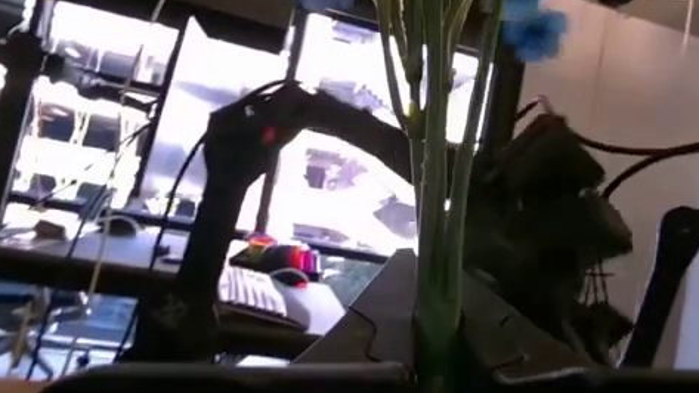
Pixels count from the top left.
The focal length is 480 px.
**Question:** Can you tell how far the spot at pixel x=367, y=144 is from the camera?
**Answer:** 49.1 cm

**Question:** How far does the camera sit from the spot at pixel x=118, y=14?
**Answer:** 293.9 cm

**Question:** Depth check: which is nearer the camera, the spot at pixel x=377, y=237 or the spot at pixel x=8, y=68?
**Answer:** The spot at pixel x=8, y=68

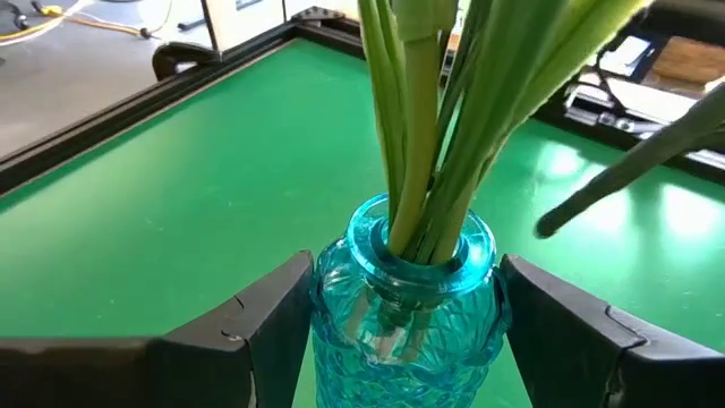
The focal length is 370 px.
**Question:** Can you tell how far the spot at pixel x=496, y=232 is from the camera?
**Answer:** 31.5 cm

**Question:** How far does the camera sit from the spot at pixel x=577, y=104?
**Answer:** 44.7 cm

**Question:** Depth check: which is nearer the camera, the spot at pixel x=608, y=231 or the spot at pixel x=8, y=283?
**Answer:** The spot at pixel x=8, y=283

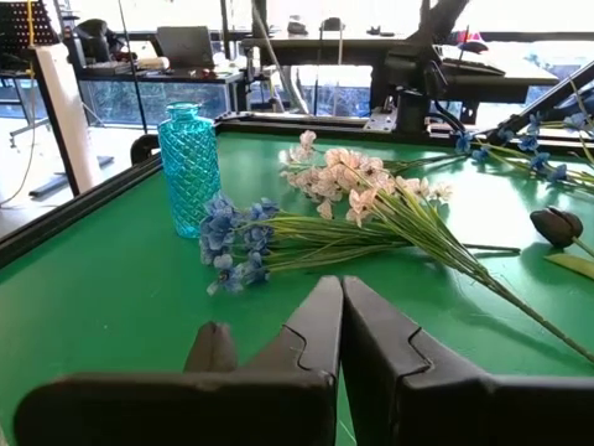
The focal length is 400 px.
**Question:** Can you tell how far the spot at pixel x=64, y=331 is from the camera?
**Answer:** 31.0 cm

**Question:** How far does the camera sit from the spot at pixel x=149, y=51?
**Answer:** 245.0 cm

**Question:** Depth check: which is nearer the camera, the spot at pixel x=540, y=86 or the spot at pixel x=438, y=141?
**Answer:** The spot at pixel x=438, y=141

